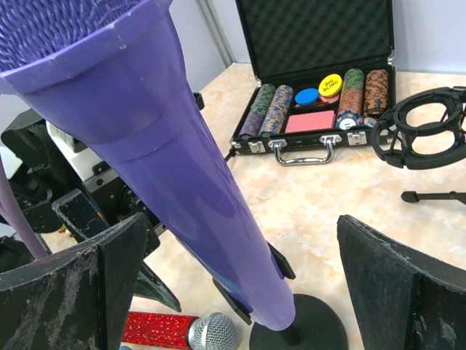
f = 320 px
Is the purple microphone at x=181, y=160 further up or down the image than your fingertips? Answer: up
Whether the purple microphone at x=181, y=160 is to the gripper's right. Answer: no
